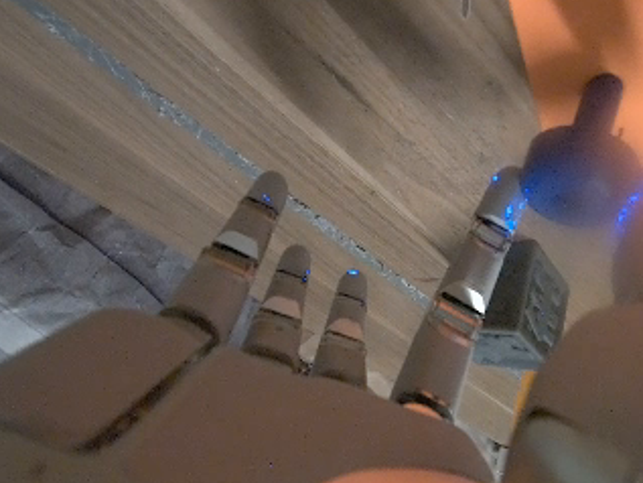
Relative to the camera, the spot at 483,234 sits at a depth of 13.4 cm.
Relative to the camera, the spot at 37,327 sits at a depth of 45.7 cm.
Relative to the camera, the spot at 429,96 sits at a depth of 19.3 cm.
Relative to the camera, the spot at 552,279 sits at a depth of 25.2 cm.
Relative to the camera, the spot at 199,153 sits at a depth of 31.7 cm.
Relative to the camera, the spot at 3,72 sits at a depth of 33.4 cm.
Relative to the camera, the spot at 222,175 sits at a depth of 33.0 cm.
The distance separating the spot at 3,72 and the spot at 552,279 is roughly 37.3 cm.
